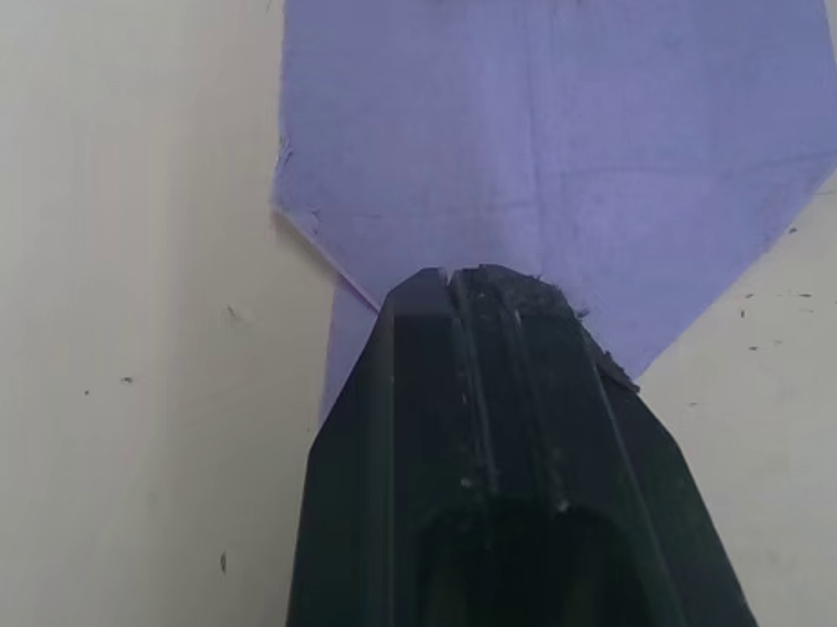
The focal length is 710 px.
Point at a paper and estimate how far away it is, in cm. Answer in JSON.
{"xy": [608, 118], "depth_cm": 10.8}
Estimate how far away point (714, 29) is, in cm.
12.0
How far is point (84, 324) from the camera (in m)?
0.108
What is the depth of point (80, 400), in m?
0.104
